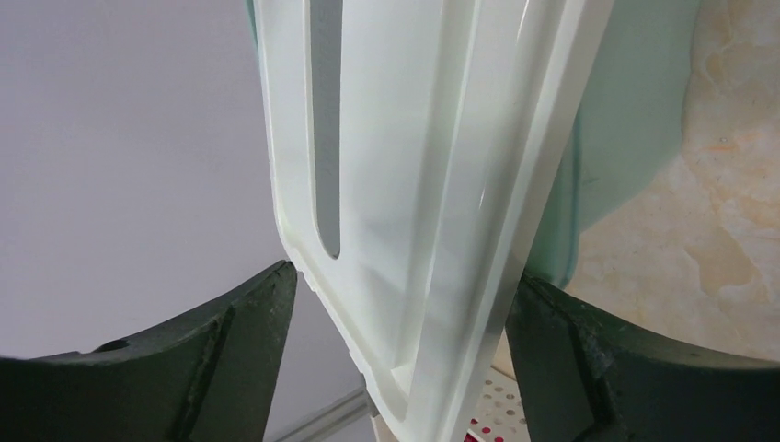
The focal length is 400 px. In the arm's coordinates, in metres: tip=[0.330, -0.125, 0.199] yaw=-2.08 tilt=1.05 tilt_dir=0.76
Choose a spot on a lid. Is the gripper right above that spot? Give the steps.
Lid: pixel (423, 91)
Spot straight below the gripper: (666, 163)
Offset right in the picture ≈ -0.001 m
Offset up in the picture ≈ 0.066 m
Picture right, in the arm's axes = (cos(yaw), sin(yaw)) = (cos(-2.08), sin(-2.08)) = (-0.487, -0.873)
Picture up, in the arm's axes = (-sin(yaw), cos(yaw)) = (0.873, -0.487)
Move = offset right × picture right + offset up × picture up = -0.001 × (-0.487, -0.873) + 0.066 × (0.873, -0.487) = (0.058, -0.031) m
Target = tip + move = (0.330, -0.125) + (0.058, -0.031) = (0.388, -0.156) m
Distance to move = √(0.058² + (-0.031)²) = 0.066 m
Lined up (within 0.02 m)? 0.066 ≥ 0.02, so no
